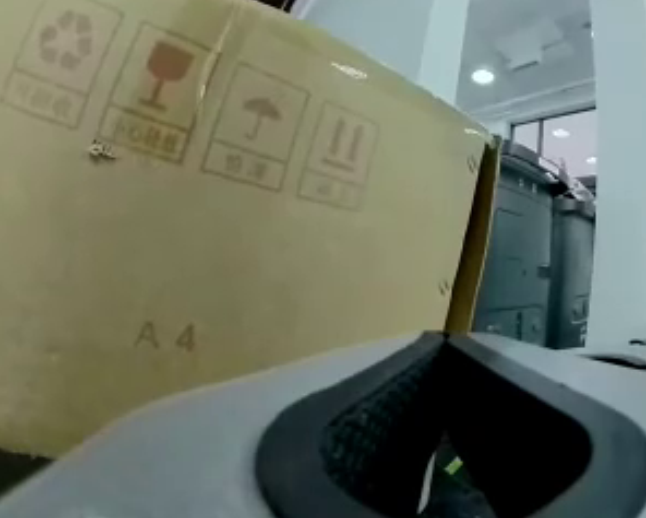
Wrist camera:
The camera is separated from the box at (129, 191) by 18 cm.
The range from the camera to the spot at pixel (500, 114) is 550 cm.
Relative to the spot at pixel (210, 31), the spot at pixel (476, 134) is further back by 11 cm.
